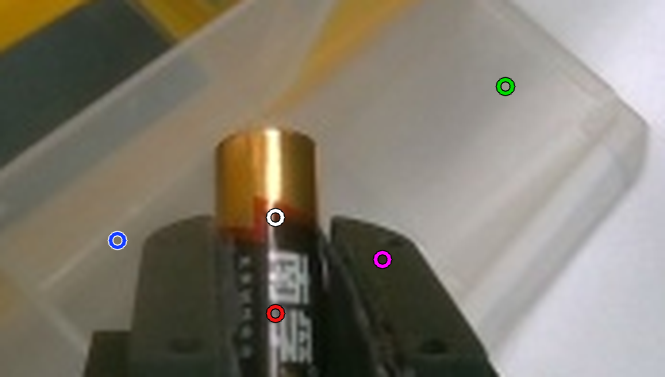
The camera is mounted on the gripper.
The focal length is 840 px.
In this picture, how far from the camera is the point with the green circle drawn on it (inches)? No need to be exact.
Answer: Its depth is about 13 in.
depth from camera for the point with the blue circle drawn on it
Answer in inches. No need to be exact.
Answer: Somewhere near 9 in.
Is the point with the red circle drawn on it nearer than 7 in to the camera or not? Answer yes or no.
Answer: yes
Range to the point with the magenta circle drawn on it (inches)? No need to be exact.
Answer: About 3 in.
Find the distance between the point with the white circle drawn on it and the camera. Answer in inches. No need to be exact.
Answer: It's about 4 in away.
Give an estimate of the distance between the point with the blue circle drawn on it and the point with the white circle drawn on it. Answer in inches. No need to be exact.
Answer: Looks like 6 in.
